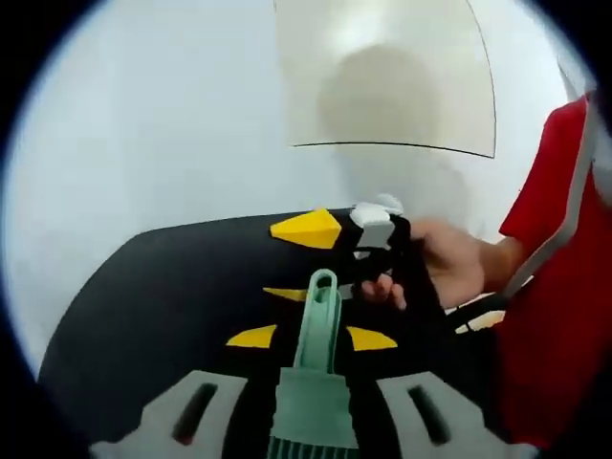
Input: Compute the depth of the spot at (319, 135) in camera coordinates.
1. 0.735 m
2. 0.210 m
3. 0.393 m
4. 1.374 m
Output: 3
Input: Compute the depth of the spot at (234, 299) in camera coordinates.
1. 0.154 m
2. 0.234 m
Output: 2
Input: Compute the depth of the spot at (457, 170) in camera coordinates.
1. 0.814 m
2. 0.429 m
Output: 2
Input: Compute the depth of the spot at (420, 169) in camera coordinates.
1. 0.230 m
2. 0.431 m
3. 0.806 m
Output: 2
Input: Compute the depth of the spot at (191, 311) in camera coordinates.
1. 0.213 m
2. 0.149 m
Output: 1
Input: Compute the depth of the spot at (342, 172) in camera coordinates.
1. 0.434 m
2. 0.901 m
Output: 1
